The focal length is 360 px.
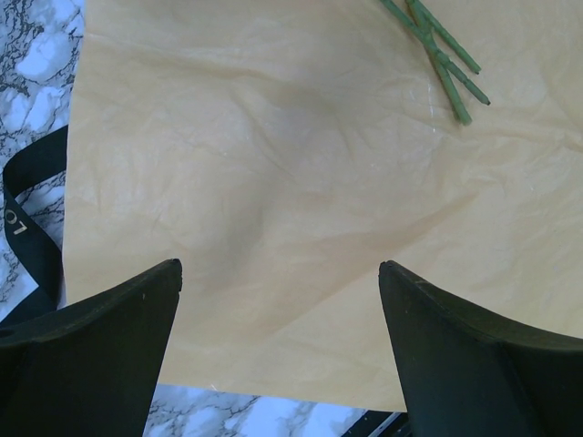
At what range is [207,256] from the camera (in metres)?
0.272

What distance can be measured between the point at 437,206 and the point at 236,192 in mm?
154

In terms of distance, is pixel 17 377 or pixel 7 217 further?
pixel 7 217

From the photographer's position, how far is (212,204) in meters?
0.262

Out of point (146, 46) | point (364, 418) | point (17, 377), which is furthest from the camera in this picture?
point (364, 418)

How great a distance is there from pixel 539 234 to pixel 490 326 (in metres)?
0.259

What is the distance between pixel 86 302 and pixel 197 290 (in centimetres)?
18.6

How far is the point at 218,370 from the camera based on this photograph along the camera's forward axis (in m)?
0.299

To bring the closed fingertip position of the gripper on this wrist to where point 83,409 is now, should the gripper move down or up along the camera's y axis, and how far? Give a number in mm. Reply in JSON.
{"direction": "down", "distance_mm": 24}

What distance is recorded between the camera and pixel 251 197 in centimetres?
26.3

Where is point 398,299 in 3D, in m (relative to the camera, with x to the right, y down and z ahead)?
(0.037, 0.027, 0.125)

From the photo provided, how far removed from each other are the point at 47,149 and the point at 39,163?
1.1cm

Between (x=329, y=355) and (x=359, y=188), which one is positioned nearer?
(x=359, y=188)

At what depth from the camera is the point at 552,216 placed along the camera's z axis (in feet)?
0.929

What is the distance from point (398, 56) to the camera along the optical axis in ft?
0.802

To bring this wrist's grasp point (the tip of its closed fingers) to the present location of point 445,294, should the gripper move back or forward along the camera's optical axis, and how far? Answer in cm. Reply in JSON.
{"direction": "back", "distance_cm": 4.5}

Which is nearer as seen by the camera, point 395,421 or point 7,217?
point 7,217

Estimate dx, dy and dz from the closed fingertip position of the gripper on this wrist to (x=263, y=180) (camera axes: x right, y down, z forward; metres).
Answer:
(-0.016, -0.049, 0.111)

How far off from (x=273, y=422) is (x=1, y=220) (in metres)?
0.272

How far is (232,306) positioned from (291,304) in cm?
4.7

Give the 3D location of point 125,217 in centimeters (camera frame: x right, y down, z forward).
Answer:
(-12.3, -0.4, 26.0)

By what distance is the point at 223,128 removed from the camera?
249 millimetres

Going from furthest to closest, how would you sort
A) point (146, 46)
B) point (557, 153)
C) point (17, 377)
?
point (557, 153), point (146, 46), point (17, 377)

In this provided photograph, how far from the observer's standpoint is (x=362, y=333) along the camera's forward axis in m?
0.299

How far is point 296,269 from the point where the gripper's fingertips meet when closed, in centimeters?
13.2

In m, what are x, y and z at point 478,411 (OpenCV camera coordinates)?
(0.038, 0.038, 0.072)

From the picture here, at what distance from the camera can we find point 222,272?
276mm
